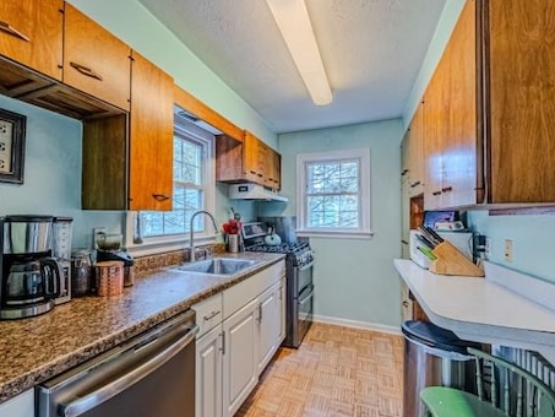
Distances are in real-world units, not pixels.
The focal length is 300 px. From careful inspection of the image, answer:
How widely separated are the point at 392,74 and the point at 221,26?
59.6 inches

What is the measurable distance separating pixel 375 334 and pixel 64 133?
140 inches

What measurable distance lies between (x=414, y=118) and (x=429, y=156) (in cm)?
79

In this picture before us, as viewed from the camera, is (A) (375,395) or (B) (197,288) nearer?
(B) (197,288)

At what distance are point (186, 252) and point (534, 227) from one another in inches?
80.7

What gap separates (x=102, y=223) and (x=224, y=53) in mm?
1496

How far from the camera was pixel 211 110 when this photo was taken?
2385 mm

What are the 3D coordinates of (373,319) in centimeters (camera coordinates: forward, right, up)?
(370, 110, -133)

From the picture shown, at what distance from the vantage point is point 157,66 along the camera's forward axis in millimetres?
1715

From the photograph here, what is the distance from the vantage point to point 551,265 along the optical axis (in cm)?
133

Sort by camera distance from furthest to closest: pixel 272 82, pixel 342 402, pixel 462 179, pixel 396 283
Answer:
pixel 396 283, pixel 272 82, pixel 342 402, pixel 462 179

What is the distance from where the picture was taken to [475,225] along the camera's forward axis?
217 cm

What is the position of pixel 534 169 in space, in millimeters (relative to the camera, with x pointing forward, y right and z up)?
(1035, 784, 117)

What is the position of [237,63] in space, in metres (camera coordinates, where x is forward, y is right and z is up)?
(2.35, -0.34, 1.13)

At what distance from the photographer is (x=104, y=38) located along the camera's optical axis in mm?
1267

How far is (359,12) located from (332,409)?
2.54 metres

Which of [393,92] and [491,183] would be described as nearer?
[491,183]

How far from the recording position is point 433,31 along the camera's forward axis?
2095 mm

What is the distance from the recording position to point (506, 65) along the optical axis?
3.50ft

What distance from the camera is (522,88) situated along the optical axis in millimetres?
1046

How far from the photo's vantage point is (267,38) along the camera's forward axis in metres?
2.05

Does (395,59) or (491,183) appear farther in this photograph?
(395,59)

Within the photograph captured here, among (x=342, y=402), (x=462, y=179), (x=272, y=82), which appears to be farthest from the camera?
(x=272, y=82)
